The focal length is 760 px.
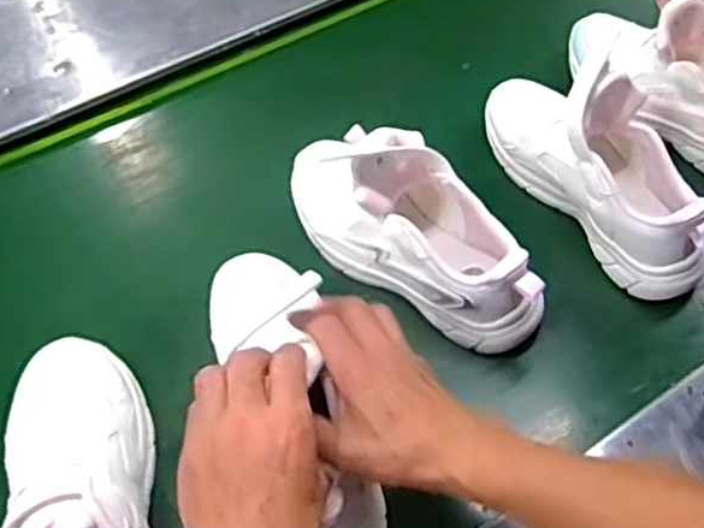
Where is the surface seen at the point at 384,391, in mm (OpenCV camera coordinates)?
(22, 81, 491)

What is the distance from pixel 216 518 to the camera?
1.410ft

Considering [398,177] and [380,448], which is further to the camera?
[398,177]

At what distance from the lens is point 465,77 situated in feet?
2.668

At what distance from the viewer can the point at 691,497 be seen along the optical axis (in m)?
0.394

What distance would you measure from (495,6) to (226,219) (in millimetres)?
396

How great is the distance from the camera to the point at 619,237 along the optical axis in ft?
2.092

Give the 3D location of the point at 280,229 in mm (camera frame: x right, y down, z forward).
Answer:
(-67, -35, 766)

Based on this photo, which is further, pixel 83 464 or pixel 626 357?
pixel 626 357

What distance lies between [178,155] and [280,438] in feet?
1.496

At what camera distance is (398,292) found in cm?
67.5

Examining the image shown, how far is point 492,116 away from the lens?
74.5cm

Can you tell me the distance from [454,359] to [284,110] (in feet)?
1.113

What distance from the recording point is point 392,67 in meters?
0.845

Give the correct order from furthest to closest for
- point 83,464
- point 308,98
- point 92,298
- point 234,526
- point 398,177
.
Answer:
point 308,98
point 92,298
point 398,177
point 83,464
point 234,526

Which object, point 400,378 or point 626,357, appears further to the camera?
point 626,357

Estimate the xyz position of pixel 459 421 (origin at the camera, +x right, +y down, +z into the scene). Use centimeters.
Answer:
(6.8, 9.9, 47.8)

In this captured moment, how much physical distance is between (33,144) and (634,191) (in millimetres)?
610

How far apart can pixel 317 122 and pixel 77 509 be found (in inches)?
17.85

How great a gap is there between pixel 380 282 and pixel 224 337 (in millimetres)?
140

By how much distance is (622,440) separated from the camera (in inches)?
22.58

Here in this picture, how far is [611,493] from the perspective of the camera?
0.414 metres

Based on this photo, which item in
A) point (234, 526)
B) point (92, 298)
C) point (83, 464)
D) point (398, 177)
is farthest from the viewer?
point (92, 298)
